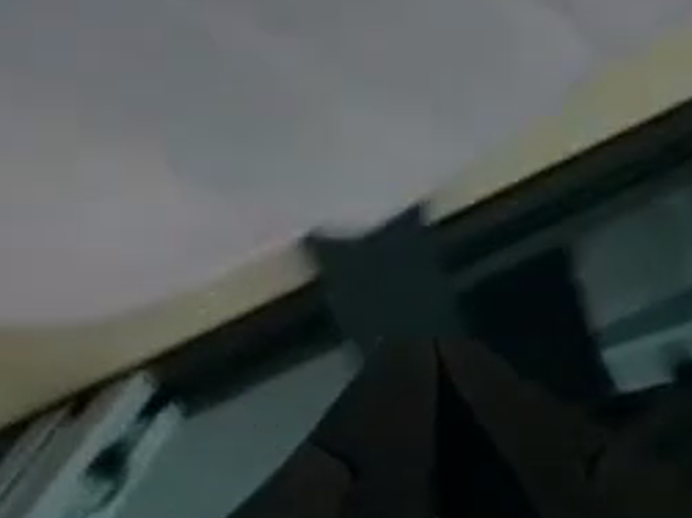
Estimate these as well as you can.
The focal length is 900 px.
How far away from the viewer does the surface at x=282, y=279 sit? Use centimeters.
22.1 centimeters.

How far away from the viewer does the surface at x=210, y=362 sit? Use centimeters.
23.2 centimeters.

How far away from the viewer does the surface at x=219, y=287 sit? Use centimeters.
21.8 centimeters.

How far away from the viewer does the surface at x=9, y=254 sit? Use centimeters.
20.1 centimeters.

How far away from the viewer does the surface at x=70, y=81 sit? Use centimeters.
17.9 centimeters.

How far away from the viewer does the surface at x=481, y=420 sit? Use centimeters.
8.0 centimeters.

